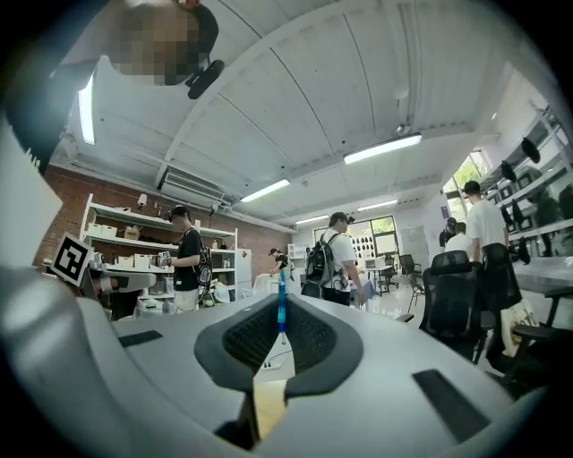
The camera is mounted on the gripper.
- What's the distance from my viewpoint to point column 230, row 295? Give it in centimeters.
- 300.4 cm
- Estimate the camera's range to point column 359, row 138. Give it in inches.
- 71.6 in
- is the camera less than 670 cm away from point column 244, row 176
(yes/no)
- yes
